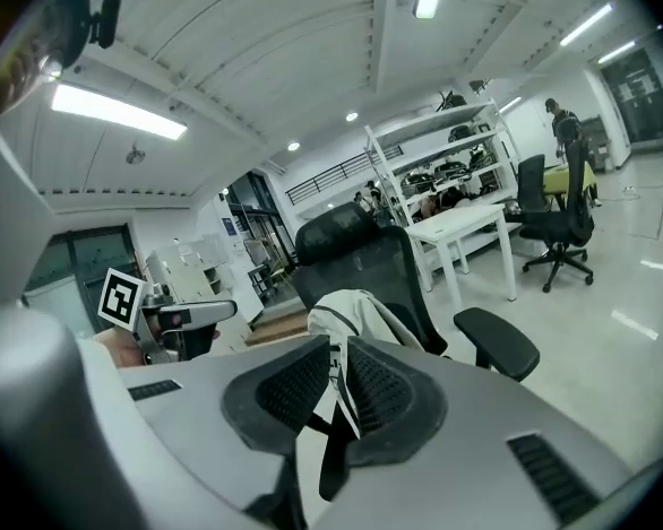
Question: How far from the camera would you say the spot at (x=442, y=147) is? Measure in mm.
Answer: 1526 mm.

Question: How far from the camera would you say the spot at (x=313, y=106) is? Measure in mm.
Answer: 2003 mm.

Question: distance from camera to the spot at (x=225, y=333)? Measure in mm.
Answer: 2287 mm.

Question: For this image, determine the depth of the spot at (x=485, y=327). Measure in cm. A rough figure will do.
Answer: 29 cm.

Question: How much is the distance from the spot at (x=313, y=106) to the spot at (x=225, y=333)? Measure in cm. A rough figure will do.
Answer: 371 cm.

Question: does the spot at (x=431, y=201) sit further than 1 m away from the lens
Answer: Yes.

